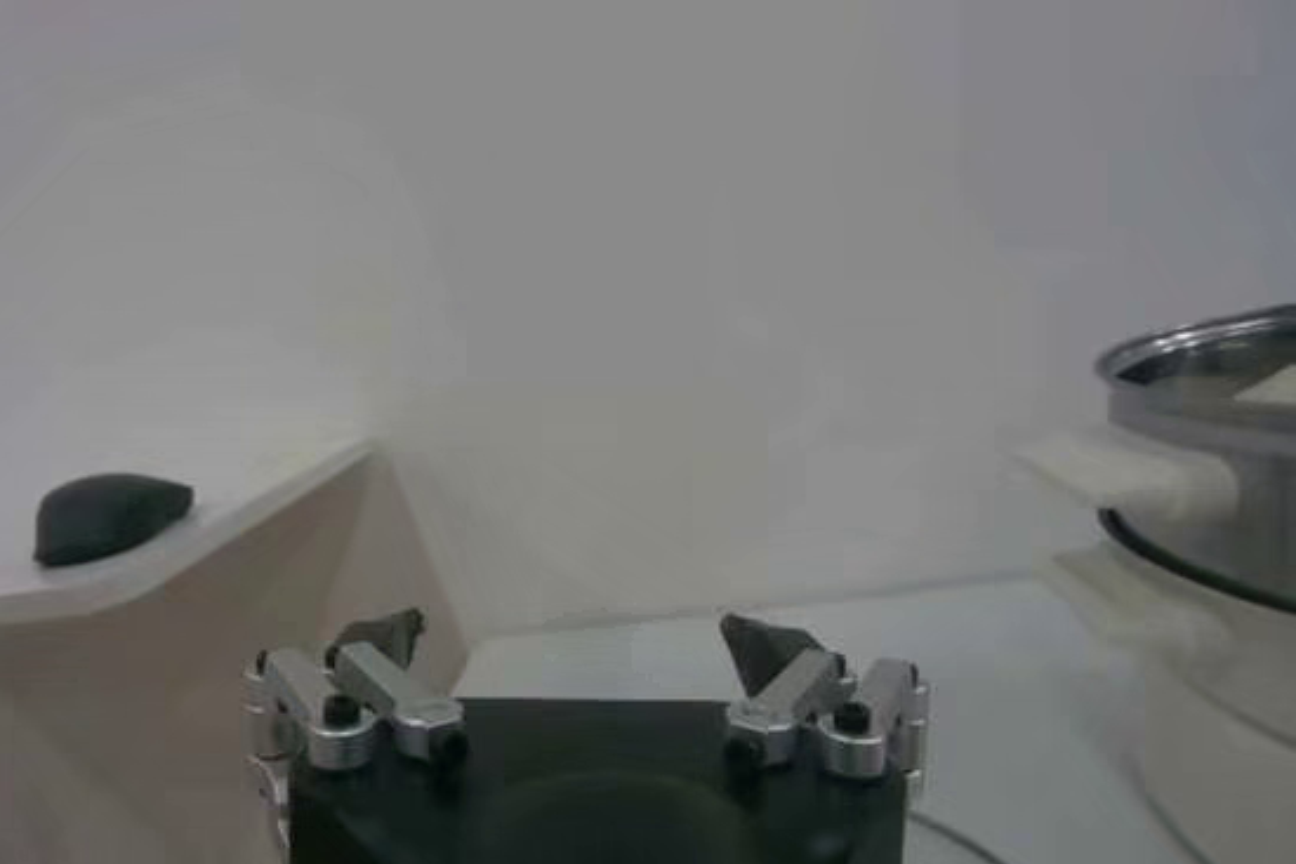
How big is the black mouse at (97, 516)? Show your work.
Actual size: about 9.0 cm
Edges: (35, 532), (193, 493)
Size in pixels = sqrt((193 - 35)^2 + (532 - 493)^2) = 163 px
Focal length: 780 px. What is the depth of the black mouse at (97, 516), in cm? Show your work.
Depth = focal length * actual size / size in pixels = 780 * 9.0 / 163 = 43.1 cm
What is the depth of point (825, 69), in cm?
57.2
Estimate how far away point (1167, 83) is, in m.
0.542
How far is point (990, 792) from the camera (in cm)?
41.3
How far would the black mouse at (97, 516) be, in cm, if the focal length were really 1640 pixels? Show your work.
Depth = focal length * actual size / size in pixels = 1640 * 9.0 / 163 = 90.6 cm
